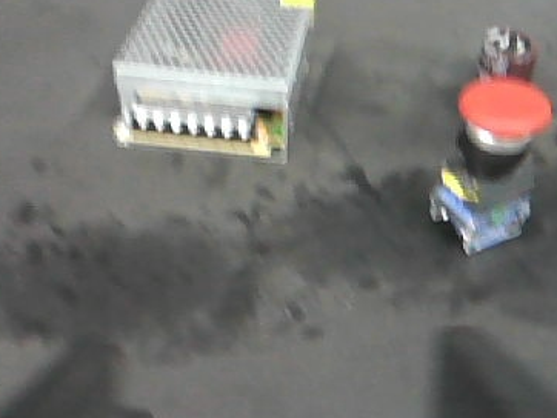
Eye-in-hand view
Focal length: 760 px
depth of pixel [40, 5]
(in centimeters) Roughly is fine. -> 54 centimeters
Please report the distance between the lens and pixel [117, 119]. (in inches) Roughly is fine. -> 17 inches
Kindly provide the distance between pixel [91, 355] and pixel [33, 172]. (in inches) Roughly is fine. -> 5 inches
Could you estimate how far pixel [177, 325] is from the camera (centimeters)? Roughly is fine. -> 33 centimeters
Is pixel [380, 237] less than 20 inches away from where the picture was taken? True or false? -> True
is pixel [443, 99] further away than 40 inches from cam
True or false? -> False
